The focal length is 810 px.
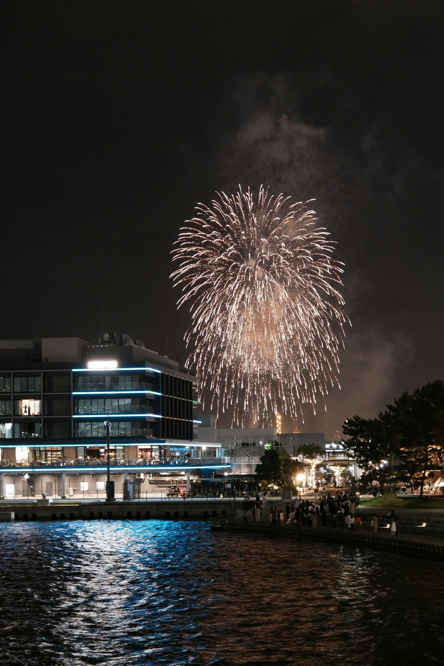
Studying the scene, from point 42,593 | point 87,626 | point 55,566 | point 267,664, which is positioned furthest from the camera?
point 55,566

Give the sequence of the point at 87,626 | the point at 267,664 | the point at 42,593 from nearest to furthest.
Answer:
the point at 267,664 → the point at 87,626 → the point at 42,593

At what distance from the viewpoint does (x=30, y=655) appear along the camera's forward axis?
115 ft

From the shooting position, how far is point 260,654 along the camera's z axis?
3331cm

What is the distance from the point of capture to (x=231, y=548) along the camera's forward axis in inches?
2621

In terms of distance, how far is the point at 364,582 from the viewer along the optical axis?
46781 mm

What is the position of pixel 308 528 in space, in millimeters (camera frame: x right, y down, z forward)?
(7211, 16280, 67312)

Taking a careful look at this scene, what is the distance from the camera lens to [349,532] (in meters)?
61.6

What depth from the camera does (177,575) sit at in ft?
180

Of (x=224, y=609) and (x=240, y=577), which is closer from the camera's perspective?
(x=224, y=609)

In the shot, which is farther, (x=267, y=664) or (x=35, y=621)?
(x=35, y=621)

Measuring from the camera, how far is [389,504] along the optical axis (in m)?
78.2

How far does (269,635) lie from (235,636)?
153cm

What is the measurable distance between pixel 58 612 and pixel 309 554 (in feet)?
70.1

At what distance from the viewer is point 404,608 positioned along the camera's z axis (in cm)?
4000

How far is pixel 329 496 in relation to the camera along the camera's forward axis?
75562 millimetres

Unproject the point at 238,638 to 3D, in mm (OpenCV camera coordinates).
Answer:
(733, 13586, 36062)

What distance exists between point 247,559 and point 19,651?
25.9m

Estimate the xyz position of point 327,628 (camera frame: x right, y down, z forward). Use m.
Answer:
(4.82, 13.53, 37.12)

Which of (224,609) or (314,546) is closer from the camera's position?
(224,609)

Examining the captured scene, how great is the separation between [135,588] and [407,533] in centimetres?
2148

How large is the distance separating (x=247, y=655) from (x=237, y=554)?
2941cm

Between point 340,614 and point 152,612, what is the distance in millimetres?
9897
